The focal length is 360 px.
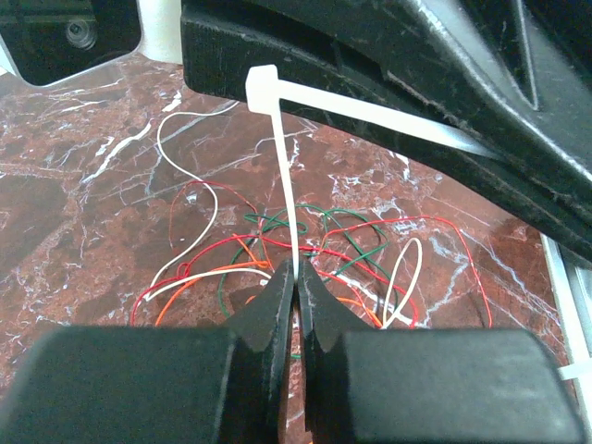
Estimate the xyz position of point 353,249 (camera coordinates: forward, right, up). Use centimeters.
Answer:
(30.0, 4.7, -2.2)

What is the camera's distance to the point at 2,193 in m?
0.341

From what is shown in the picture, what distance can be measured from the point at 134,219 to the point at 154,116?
0.578 feet

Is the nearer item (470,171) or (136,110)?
(470,171)

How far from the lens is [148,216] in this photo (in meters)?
0.322

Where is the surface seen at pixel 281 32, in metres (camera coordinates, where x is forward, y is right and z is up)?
(0.085, -0.004, 0.045)

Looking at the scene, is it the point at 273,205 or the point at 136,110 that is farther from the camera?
the point at 136,110

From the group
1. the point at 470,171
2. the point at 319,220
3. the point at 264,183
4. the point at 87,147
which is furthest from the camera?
the point at 87,147

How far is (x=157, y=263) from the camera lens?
28.8cm

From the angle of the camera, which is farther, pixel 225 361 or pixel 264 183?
pixel 264 183

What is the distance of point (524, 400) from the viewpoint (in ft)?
0.099

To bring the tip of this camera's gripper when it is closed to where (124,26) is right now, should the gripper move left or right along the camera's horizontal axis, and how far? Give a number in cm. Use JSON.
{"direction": "left", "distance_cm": 4.3}

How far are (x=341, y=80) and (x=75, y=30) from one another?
76 millimetres

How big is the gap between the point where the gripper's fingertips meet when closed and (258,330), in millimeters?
71

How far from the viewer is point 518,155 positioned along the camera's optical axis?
2.69 inches

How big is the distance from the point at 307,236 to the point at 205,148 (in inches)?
6.56

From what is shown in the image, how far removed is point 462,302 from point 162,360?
27.3cm

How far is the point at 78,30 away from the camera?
100 millimetres

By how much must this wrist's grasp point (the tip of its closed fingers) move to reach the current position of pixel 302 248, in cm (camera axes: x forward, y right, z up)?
(15.0, 1.0, -0.3)

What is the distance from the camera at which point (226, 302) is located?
0.869 feet

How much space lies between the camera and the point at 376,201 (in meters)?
0.339

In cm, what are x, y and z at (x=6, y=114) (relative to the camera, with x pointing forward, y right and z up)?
(44.0, -35.8, 13.4)

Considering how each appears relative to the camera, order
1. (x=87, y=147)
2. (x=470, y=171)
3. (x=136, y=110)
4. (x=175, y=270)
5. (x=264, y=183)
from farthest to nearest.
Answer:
(x=136, y=110) > (x=87, y=147) > (x=264, y=183) > (x=175, y=270) > (x=470, y=171)

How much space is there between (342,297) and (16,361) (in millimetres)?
222

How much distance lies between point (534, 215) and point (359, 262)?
0.219m

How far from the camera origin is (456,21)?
0.075 m

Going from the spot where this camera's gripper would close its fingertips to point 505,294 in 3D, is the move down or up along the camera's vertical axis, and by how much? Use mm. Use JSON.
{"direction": "down", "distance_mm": 36}
